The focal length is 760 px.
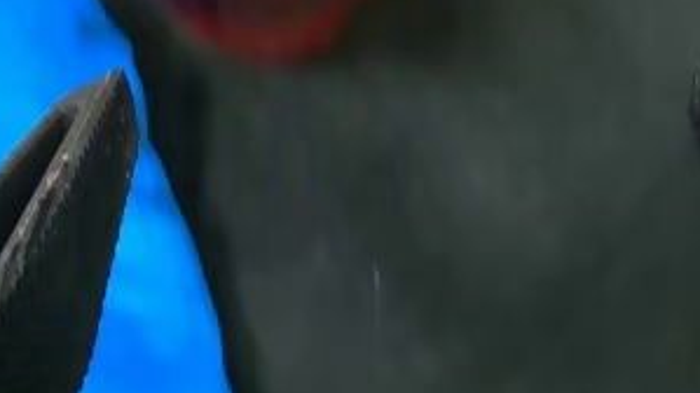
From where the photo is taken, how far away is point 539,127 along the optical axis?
22.8cm

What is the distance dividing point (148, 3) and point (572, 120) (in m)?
0.131

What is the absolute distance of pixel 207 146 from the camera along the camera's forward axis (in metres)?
0.219

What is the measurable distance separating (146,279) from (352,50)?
86mm

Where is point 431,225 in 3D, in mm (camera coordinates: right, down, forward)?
(24, 8, 227)

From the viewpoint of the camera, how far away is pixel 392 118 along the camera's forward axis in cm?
22.3

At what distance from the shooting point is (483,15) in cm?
22.3

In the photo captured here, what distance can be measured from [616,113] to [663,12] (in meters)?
0.035

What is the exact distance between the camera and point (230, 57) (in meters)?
0.217

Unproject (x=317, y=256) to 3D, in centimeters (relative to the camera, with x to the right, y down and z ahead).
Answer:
(-0.9, 1.7, 22.5)

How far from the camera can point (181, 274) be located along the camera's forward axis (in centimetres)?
20.3

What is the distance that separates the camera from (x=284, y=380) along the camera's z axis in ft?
0.747

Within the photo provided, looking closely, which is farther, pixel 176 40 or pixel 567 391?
pixel 567 391

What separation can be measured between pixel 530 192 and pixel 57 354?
0.163m

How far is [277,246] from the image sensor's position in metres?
0.224

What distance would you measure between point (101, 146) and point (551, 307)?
164 mm

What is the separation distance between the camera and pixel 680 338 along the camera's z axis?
239 mm

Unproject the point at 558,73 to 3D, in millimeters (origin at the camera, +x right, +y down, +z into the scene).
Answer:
(63, -37, 227)

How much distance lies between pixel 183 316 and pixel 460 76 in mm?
104
